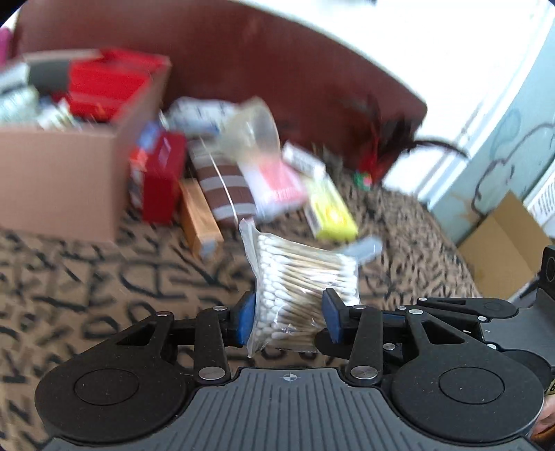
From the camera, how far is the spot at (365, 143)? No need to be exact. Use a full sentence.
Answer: The z-distance from the camera to the spot at (365, 143) is 504 millimetres.
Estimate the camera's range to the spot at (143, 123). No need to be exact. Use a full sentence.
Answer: The image puts the spot at (143, 123) at a depth of 231 millimetres.
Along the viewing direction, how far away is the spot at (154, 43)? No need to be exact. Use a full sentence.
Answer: From where the picture was taken, the spot at (154, 43) is about 271 millimetres away.
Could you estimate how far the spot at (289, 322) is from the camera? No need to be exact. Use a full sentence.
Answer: The range from the camera to the spot at (289, 322) is 146 millimetres.
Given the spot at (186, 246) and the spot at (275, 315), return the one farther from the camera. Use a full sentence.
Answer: Of the spot at (186, 246) and the spot at (275, 315), the one farther from the camera is the spot at (186, 246).
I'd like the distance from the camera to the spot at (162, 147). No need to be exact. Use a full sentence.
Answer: In this image, the depth of the spot at (162, 147) is roughly 231 millimetres.
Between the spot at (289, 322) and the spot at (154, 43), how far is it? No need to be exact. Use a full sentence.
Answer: A straight line from the spot at (154, 43) to the spot at (289, 322) would be 413 millimetres long.
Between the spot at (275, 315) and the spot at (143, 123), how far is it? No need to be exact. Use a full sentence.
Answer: Measured in 3D, the distance from the spot at (143, 123) to the spot at (275, 315) is 240 millimetres.
